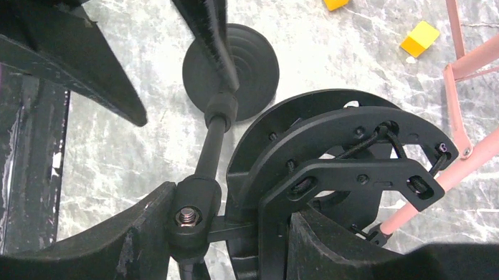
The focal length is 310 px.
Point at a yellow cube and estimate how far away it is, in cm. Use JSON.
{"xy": [421, 37], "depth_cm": 35.5}
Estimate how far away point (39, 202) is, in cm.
39.1
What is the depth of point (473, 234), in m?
0.351
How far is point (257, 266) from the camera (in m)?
0.134
